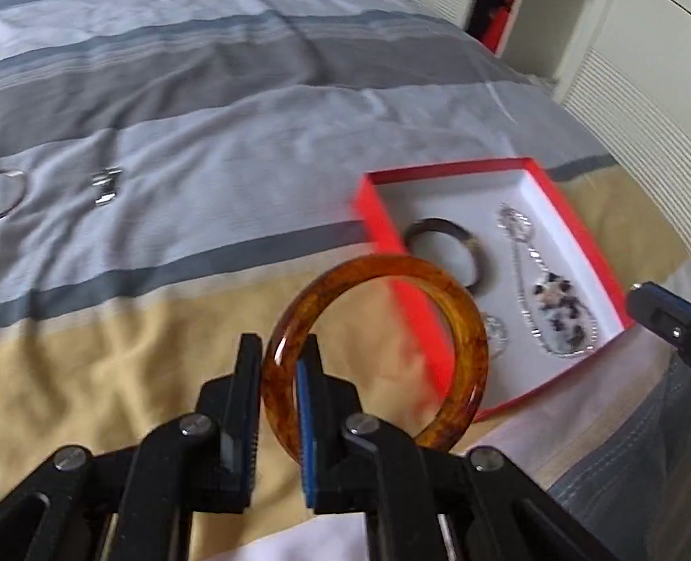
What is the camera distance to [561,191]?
1.404 ft

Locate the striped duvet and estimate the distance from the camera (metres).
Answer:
(86, 70), 0.387 metres

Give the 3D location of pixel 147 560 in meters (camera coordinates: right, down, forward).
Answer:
(-0.024, 0.039, 0.040)

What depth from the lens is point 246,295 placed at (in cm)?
27.6

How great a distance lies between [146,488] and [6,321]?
0.827 feet

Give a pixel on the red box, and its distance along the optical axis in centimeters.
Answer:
(458, 173), 36.8 centimeters

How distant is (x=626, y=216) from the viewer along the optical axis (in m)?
0.44

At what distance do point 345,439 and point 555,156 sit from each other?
1.678 feet

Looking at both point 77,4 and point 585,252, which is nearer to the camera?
point 585,252

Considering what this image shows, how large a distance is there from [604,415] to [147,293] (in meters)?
0.37

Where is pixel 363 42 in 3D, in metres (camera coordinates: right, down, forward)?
(0.039, -0.357, 0.547)

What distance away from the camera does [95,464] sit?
61 mm

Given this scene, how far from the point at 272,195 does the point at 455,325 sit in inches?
9.22

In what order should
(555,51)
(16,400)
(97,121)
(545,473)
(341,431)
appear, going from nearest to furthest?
(341,431), (16,400), (545,473), (97,121), (555,51)

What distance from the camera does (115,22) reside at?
47.7cm

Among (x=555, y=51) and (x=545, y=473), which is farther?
(x=555, y=51)

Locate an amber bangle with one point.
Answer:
[444,302]

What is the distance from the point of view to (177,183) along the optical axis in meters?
0.32

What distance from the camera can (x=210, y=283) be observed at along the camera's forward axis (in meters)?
0.27

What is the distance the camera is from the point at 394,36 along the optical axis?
23.10 inches
